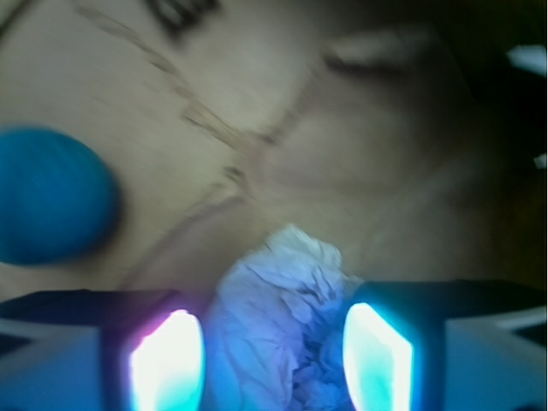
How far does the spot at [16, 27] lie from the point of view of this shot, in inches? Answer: 3.4
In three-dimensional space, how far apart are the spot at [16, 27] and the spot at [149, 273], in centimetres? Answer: 10.0
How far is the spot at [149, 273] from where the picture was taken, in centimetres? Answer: 9.8
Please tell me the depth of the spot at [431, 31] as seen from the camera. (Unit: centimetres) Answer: 9.2
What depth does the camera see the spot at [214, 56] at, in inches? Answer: 3.7
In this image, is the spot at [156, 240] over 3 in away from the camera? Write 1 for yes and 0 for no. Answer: 1
